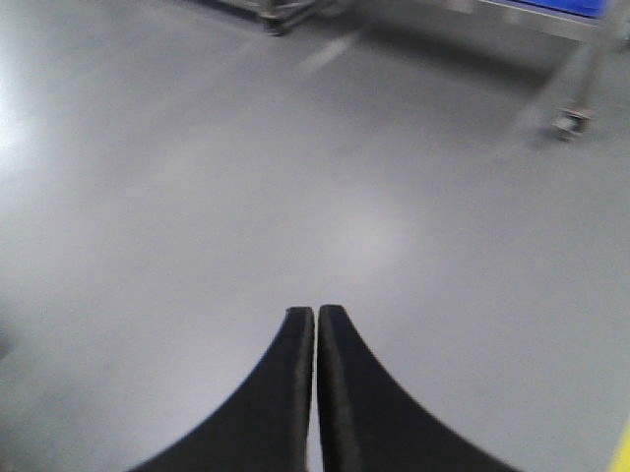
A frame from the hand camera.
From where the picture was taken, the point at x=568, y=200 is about 1.50 m away.
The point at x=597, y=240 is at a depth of 1.38 m.
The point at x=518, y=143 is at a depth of 1.70 m.
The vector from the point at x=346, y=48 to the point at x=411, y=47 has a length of 0.29 m.
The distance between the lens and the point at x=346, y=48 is 2.25 m.
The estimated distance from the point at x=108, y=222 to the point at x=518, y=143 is 1.41 m.
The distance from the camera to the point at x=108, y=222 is 1.61 m.
